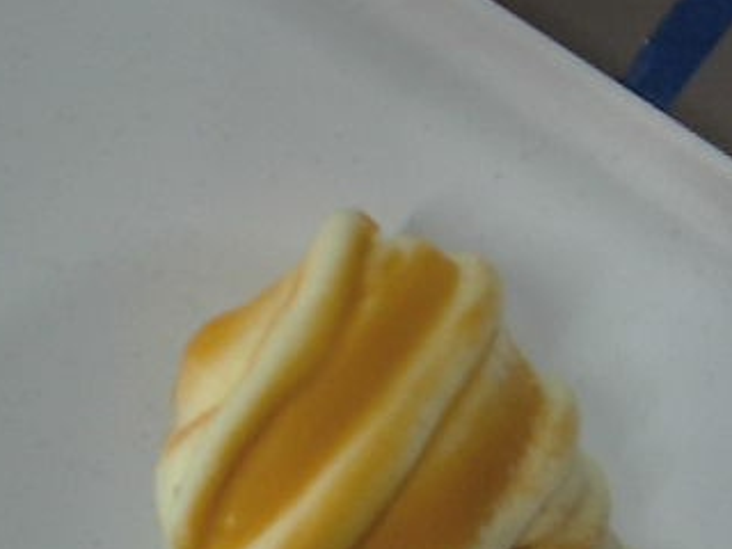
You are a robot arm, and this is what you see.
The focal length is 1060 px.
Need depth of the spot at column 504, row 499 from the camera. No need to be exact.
14 cm.
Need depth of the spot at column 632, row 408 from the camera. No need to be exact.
18 cm.
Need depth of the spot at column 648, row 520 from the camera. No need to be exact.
19 cm.
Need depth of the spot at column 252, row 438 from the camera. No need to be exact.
14 cm.
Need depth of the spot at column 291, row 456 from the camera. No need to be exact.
14 cm.
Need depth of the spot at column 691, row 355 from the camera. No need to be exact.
18 cm.
